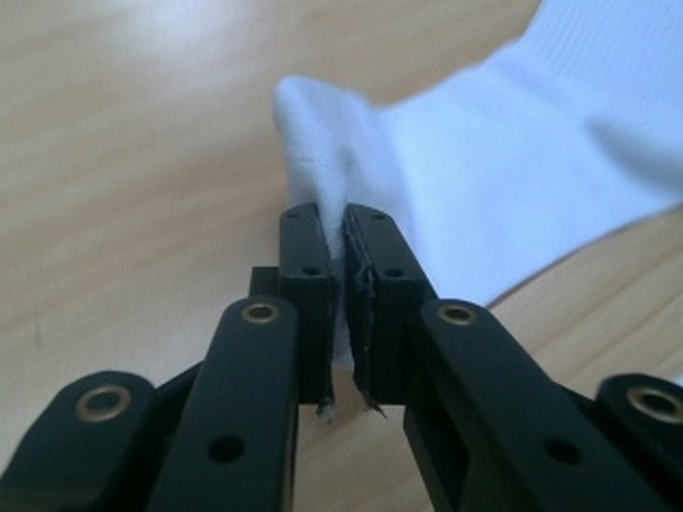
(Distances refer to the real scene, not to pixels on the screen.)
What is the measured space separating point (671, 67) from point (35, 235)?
0.827 ft

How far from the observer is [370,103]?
0.582 feet

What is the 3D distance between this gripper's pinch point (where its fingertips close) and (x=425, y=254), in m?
0.042

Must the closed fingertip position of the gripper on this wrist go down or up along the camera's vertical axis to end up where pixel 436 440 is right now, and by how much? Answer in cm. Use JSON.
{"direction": "down", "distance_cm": 2.8}

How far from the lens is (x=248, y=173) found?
0.526 ft

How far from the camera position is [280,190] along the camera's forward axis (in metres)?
0.159

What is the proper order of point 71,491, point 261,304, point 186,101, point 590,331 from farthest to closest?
point 186,101 → point 590,331 → point 261,304 → point 71,491

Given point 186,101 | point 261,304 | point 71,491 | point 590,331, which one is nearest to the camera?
point 71,491

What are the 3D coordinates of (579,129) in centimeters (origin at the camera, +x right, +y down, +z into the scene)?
(8.6, -4.7, 17.7)

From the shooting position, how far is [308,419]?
0.127 metres

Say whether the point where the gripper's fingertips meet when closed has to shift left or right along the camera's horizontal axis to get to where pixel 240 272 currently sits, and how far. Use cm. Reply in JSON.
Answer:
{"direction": "left", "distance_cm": 3.2}

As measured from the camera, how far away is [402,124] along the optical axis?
0.173 metres

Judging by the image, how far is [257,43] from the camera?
18.9cm

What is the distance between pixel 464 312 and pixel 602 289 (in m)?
0.099

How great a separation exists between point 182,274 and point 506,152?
0.120 meters

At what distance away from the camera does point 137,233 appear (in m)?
0.146

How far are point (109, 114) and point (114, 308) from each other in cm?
7.8

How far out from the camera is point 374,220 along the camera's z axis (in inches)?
4.10

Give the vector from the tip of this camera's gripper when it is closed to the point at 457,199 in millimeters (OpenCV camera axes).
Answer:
(39, -21, 49)

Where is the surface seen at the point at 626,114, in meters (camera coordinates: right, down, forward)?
(0.105, -0.053, 0.181)

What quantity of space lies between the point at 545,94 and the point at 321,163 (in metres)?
0.117

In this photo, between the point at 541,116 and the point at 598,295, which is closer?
the point at 598,295

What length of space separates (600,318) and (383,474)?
8.3 centimetres

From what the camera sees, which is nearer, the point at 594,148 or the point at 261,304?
the point at 261,304

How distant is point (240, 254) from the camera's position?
0.481 feet

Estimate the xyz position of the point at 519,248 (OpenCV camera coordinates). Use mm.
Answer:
(57, -2, 155)
